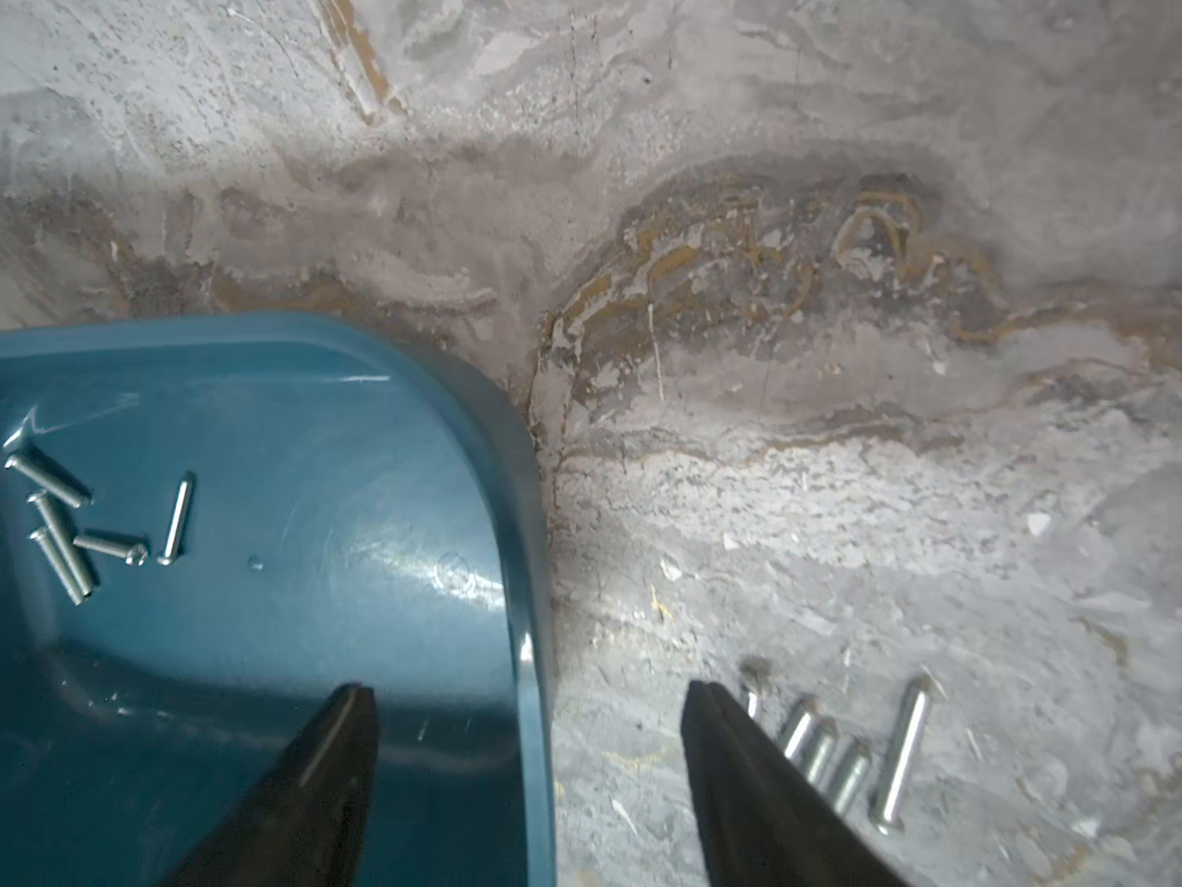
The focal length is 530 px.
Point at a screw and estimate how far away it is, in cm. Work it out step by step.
Position in the image: (885, 820)
Opposite edges: (883, 833), (919, 675)
Span in pixels = √((919 − 883)² + (833 − 675)²) = 162 px
Actual span ≈ 4.9 cm
Distance = focal length × actual span ÷ span in pixels = 530 × 4.9 ÷ 162 = 16.0 cm
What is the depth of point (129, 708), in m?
0.220
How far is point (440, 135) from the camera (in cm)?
15.9
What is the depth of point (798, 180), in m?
0.140
